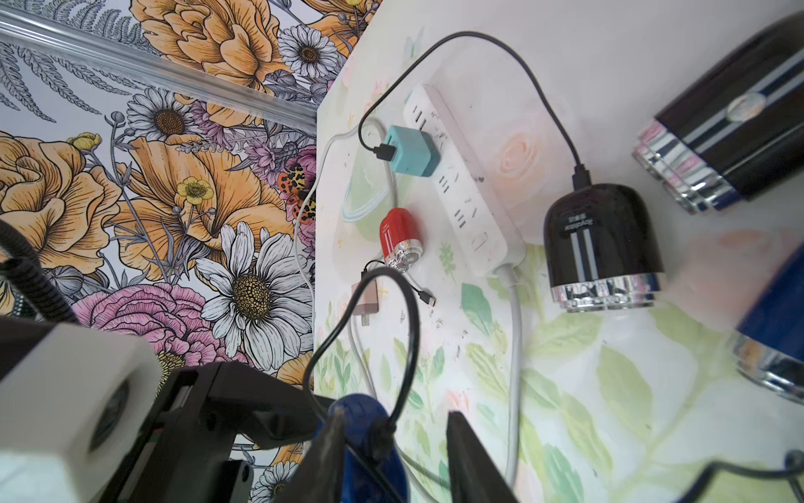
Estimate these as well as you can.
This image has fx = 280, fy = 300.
Input: how far to strafe and how far to raise or lower to aim at the white power strip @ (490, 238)
A) right by 7.6 cm and up by 0.2 cm
B) left by 7.6 cm and up by 0.2 cm
Output: A) right by 7.6 cm and up by 0.2 cm
Input: Which side of the fingers is the teal charger plug on, and how far over?
Output: Right by 1.9 cm.
Input: Compute the up-down displacement of the teal charger plug from the gripper's pointing axis in the gripper frame.
A) down by 5.1 cm
B) up by 5.1 cm
Output: B) up by 5.1 cm
